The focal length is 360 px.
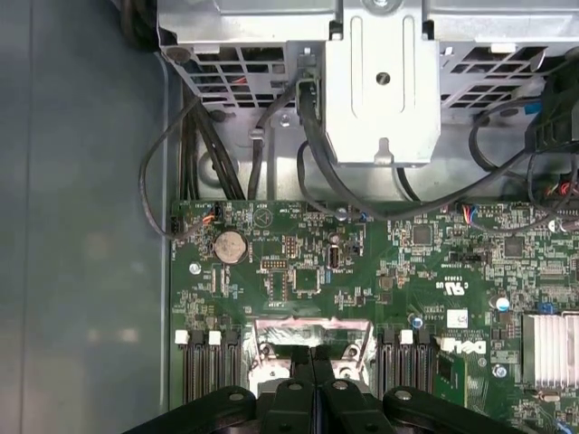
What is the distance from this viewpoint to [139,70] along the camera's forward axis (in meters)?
0.191

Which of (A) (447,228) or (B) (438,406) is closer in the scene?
(B) (438,406)

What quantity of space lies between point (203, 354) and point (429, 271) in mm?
154

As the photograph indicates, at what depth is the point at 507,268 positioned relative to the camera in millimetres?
227

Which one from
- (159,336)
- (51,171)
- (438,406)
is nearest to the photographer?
(438,406)

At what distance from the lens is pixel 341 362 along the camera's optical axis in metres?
0.219

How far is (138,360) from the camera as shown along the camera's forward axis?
0.194 metres

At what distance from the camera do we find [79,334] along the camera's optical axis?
14.0 cm

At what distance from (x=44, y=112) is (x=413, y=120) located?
13.7 centimetres

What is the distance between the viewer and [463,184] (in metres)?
0.243

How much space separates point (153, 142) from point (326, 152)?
109 mm

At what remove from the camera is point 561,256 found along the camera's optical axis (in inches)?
8.90

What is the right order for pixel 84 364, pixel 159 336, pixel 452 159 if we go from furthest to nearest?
1. pixel 452 159
2. pixel 159 336
3. pixel 84 364

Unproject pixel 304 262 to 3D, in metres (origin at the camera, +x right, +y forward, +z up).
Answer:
(0.011, 0.231, -0.027)

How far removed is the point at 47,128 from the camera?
0.387 ft

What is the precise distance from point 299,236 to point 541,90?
16.2 centimetres

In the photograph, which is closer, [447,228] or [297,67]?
[297,67]

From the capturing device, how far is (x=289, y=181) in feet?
0.809

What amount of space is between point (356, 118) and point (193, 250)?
138mm

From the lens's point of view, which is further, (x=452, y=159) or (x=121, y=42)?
(x=452, y=159)

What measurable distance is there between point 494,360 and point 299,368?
15.9 centimetres

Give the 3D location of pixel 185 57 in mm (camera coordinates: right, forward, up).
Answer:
(-48, 167, 77)

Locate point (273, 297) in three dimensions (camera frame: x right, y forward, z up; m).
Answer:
(-0.009, 0.231, -0.049)
